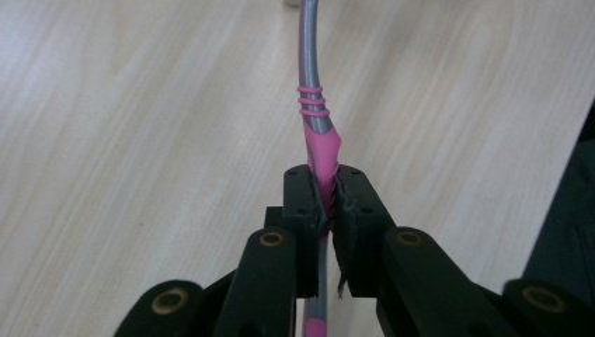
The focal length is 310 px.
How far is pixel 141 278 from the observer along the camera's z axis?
0.161 meters

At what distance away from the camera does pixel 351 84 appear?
16.6 cm

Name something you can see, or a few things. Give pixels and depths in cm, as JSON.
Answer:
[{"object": "toothbrush", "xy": [320, 149], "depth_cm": 10.5}]

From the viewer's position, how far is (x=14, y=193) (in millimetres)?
171

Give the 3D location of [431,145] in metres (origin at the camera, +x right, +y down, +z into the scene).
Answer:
(0.070, -0.012, 0.159)

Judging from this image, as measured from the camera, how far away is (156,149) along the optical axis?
6.63 inches

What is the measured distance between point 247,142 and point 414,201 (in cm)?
9.3

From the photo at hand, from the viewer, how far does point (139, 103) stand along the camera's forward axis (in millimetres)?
173

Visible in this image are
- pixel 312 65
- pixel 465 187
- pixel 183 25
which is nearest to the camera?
pixel 312 65

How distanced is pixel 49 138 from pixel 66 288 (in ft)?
0.278

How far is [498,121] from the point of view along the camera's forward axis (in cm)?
15.8

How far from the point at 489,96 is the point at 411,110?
0.135ft

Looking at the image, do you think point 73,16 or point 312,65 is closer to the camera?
point 312,65

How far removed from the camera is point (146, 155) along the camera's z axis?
0.168 meters

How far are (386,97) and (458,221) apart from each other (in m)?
0.074

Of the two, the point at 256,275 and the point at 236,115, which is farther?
the point at 236,115

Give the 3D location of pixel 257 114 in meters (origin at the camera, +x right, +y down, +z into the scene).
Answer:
(-0.022, -0.030, 0.167)

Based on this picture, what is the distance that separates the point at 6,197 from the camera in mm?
171
